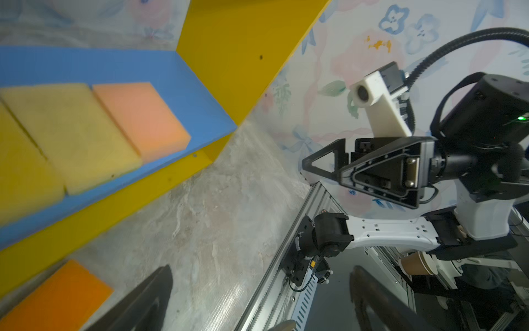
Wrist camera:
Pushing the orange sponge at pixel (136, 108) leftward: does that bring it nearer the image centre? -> No.
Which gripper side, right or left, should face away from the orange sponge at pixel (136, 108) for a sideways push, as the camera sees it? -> Right.
